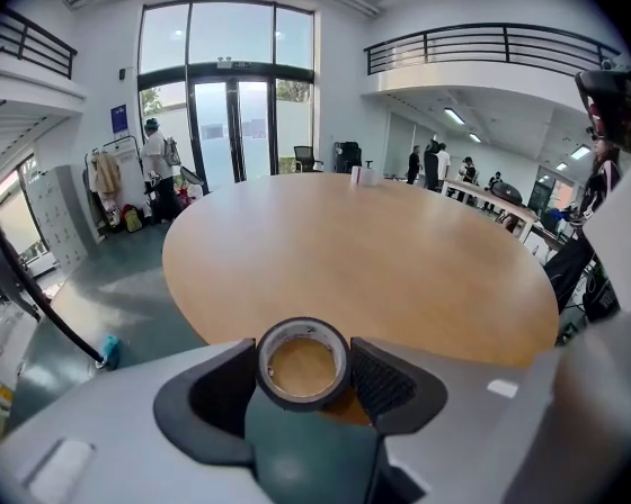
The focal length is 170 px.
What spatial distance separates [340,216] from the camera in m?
0.335

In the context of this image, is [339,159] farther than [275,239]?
Yes

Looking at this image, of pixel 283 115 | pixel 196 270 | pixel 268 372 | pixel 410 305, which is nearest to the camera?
pixel 268 372

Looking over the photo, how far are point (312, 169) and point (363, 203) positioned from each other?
11.634 ft

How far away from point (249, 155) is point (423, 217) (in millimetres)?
3610

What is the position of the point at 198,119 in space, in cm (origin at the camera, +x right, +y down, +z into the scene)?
(-202.3, -241.7, 222.6)

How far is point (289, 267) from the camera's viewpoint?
0.654 feet

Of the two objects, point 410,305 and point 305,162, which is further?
point 305,162

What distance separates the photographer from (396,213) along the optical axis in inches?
14.95

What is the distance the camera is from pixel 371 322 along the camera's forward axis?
141mm

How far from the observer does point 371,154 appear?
4.145 m

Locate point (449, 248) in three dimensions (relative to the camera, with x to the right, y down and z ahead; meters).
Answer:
(0.232, -0.009, 0.258)

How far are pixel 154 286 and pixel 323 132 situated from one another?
3914mm

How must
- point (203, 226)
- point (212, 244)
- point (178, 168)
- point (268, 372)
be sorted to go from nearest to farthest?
1. point (268, 372)
2. point (212, 244)
3. point (203, 226)
4. point (178, 168)

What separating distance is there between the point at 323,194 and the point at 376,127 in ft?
15.765

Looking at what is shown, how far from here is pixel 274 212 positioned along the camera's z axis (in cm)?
34.5

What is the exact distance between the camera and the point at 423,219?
1.172 ft

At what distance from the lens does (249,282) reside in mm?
175

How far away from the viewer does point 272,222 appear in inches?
11.90

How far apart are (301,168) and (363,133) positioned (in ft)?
6.378

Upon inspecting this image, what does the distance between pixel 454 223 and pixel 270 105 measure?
3.840 meters

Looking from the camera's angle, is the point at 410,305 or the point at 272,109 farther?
the point at 272,109

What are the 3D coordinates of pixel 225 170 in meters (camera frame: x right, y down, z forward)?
(-1.741, -1.643, 2.946)
